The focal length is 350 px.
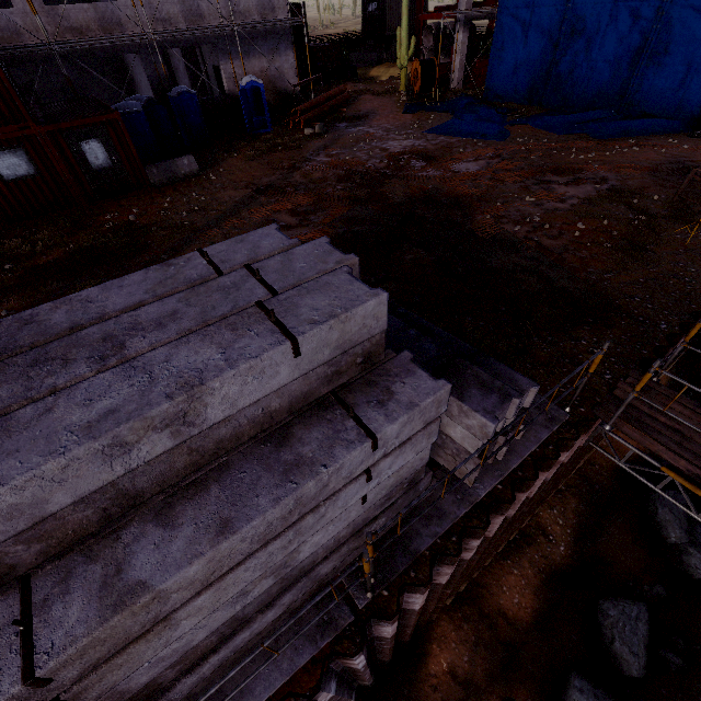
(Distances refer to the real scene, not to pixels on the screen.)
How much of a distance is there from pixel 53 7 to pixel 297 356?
74.7 ft

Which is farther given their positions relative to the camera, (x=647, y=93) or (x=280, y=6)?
(x=280, y=6)

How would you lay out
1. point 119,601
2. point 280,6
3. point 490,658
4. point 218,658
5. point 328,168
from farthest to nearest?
point 280,6 → point 328,168 → point 490,658 → point 218,658 → point 119,601

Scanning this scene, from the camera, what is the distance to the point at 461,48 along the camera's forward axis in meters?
23.0

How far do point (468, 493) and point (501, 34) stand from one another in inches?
983

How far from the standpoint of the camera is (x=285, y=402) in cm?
281

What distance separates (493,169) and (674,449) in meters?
11.6

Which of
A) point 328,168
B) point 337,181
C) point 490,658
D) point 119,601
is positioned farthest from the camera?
point 328,168

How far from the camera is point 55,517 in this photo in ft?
6.94

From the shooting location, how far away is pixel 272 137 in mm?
18000

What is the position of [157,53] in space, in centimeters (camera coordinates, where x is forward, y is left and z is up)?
(1755, 968, 1489)

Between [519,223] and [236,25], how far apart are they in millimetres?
18027

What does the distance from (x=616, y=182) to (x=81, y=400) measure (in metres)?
15.0

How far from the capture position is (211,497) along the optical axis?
2.48m

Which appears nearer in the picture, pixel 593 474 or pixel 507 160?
pixel 593 474

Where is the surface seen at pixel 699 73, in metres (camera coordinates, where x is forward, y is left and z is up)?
(14.11, -14.04, 11.13)

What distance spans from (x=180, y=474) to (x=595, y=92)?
23.7 metres

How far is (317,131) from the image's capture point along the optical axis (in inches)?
733

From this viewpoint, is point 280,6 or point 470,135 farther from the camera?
point 280,6

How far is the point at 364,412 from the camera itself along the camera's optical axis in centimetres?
291

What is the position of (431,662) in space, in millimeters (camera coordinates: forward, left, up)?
(8320, -1911, -7397)

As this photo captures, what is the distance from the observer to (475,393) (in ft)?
12.8

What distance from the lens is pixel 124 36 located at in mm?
15594
